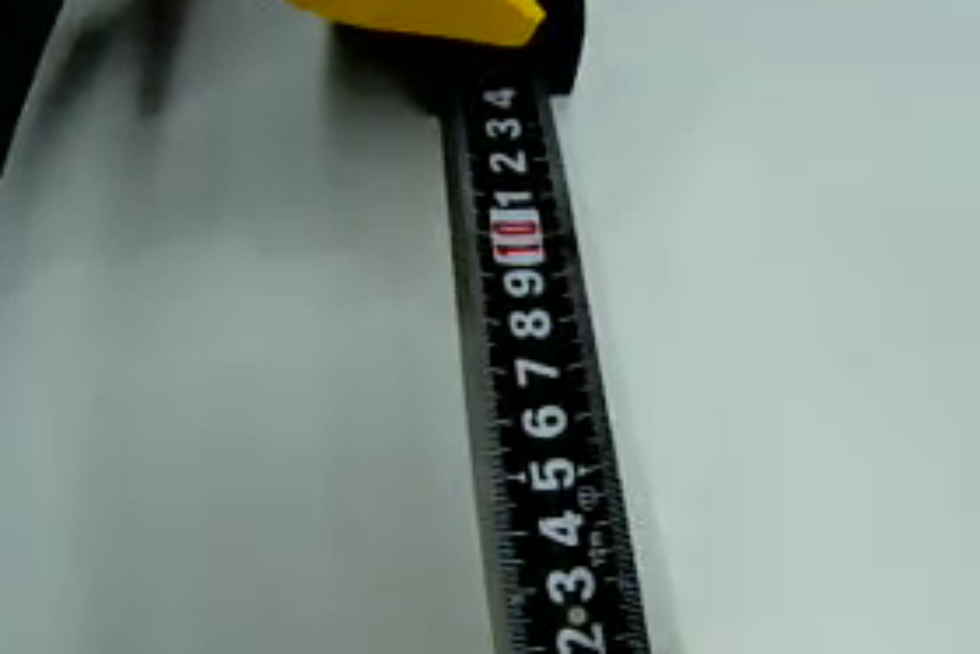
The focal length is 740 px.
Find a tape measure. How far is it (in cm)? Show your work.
Location: (558, 519)
Endpoints: (477, 432), (605, 411)
Apparent span = sqrt((605 - 477)^2 + (432 - 411)^2) = 130 px
Real span ≈ 2.2 cm
Depth = focal length * real span / apparent span = 740 * 2.2 / 130 = 12.5 cm
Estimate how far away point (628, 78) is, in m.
0.18
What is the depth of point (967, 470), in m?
0.14
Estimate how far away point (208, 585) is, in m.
0.13
